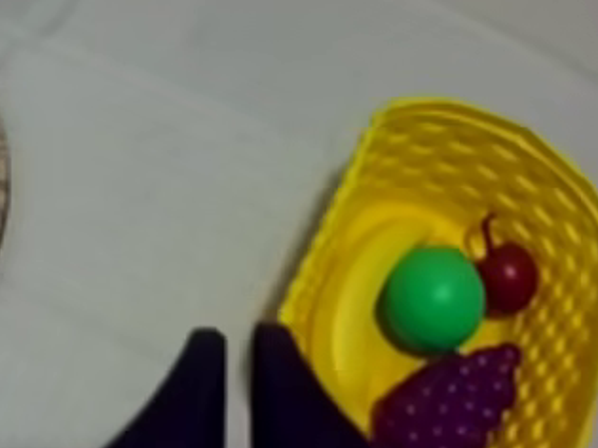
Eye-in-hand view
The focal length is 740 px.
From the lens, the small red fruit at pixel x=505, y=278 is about 0.46 m away.
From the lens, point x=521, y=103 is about 0.58 m away.
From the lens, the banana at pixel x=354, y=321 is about 0.45 m away.
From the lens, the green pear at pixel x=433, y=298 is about 0.42 m away.
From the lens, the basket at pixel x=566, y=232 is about 0.45 m away.
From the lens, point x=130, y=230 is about 0.45 m away.
